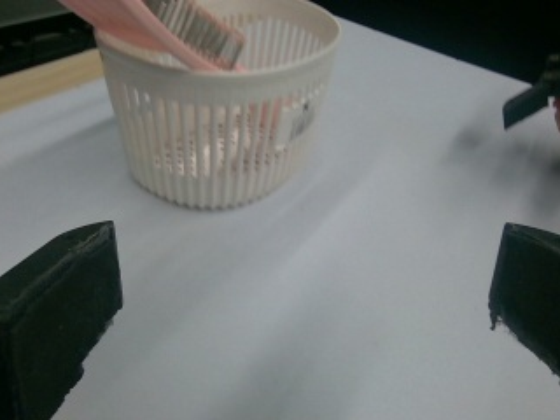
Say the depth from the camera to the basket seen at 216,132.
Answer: 0.212 meters.
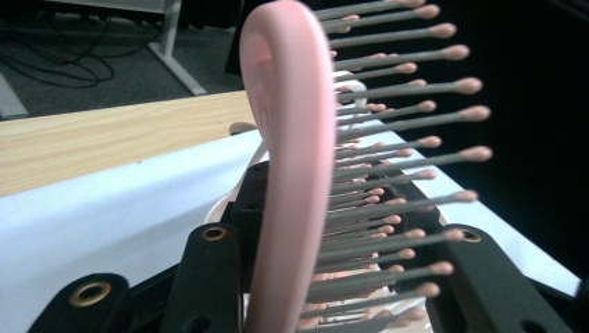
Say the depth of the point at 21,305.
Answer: 0.160 meters.
